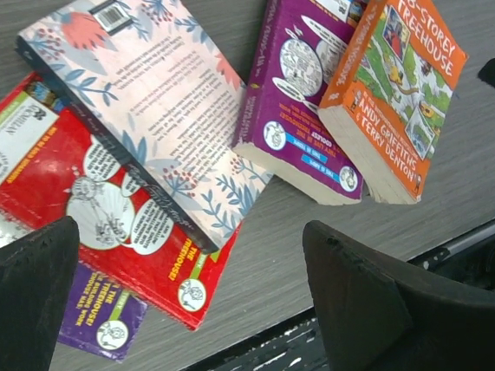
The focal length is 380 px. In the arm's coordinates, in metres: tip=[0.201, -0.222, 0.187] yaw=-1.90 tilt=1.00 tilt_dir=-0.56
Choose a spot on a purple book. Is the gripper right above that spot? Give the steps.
Purple book: at (283, 140)
Spot straight below the gripper: (134, 223)
Gap right in the image ≈ 0.114 m
Gap up in the image ≈ 0.064 m
Image right, in the arm's axes = (cos(yaw), sin(yaw)) = (cos(-1.90), sin(-1.90)) = (-0.323, -0.946)
Image up, in the arm's axes = (-sin(yaw), cos(yaw)) = (0.946, -0.323)
Move = gap right × image right + gap up × image up = 0.114 × (-0.323, -0.946) + 0.064 × (0.946, -0.323) = (0.024, -0.129) m
Goal = tip + move = (0.201, -0.222) + (0.024, -0.129) = (0.225, -0.351) m
Length of the move = √(0.024² + (-0.129)²) = 0.131 m
Lined up (within 0.02 m)? 0.131 ≥ 0.02, so no
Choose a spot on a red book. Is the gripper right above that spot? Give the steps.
Red book: at (31, 162)
Spot straight below the gripper: (134, 223)
Gap right in the image ≈ -0.068 m
Gap up in the image ≈ 0.039 m
Image right, in the arm's axes = (cos(yaw), sin(yaw)) = (cos(-1.90), sin(-1.90)) = (-0.323, -0.946)
Image up, in the arm's axes = (-sin(yaw), cos(yaw)) = (0.946, -0.323)
Move = gap right × image right + gap up × image up = -0.068 × (-0.323, -0.946) + 0.039 × (0.946, -0.323) = (0.059, 0.052) m
Goal = tip + move = (0.201, -0.222) + (0.059, 0.052) = (0.260, -0.170) m
Length of the move = √(0.059² + 0.052²) = 0.079 m
Lined up (within 0.02 m)? 0.079 ≥ 0.02, so no
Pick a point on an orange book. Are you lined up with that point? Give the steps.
Orange book: at (383, 107)
Spot straight below the gripper: (134, 223)
Gap right in the image ≈ 0.205 m
Gap up in the image ≈ 0.098 m
Image right, in the arm's axes = (cos(yaw), sin(yaw)) = (cos(-1.90), sin(-1.90)) = (-0.323, -0.946)
Image up, in the arm's axes = (-sin(yaw), cos(yaw)) = (0.946, -0.323)
Move = gap right × image right + gap up × image up = 0.205 × (-0.323, -0.946) + 0.098 × (0.946, -0.323) = (0.026, -0.226) m
Goal = tip + move = (0.201, -0.222) + (0.026, -0.226) = (0.227, -0.448) m
Length of the move = √(0.026² + (-0.226)²) = 0.227 m
Lined up (within 0.02 m)? 0.227 ≥ 0.02, so no
